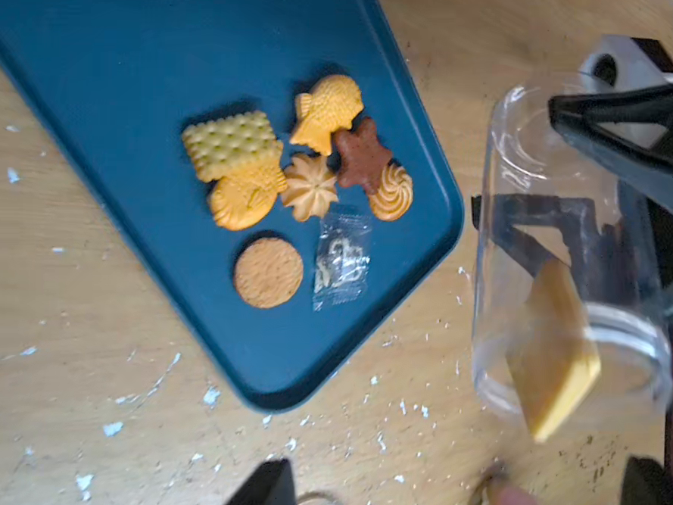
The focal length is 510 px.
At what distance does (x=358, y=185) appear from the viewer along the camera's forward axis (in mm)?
382

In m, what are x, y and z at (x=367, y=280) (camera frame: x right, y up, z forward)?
(0.027, -0.019, 0.392)

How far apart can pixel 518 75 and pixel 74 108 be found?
0.38 m

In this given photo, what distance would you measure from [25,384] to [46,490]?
0.171ft

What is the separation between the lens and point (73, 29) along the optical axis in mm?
288

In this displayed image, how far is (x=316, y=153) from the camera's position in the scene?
1.184 feet

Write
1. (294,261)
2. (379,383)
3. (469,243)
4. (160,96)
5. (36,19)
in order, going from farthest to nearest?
(469,243) → (379,383) → (294,261) → (160,96) → (36,19)

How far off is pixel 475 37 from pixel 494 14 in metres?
0.04

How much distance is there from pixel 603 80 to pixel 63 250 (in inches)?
11.24

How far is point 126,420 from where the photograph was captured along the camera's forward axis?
31.9 centimetres

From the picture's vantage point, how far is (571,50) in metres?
0.53

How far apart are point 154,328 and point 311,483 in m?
0.15

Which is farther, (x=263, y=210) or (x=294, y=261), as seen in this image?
(x=294, y=261)

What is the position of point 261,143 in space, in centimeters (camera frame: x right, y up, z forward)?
(-4.2, 6.3, 32.1)

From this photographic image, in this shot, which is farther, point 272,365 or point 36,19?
point 272,365

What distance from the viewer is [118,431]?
1.044ft

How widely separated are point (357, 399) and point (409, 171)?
0.17 metres

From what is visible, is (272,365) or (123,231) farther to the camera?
(272,365)

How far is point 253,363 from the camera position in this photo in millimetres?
350

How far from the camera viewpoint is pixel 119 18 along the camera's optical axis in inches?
11.71

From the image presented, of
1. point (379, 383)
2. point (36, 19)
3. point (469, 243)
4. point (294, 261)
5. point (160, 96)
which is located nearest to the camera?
point (36, 19)

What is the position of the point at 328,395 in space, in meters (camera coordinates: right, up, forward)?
(-0.001, -0.094, 0.385)

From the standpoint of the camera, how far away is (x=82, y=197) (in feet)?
0.98
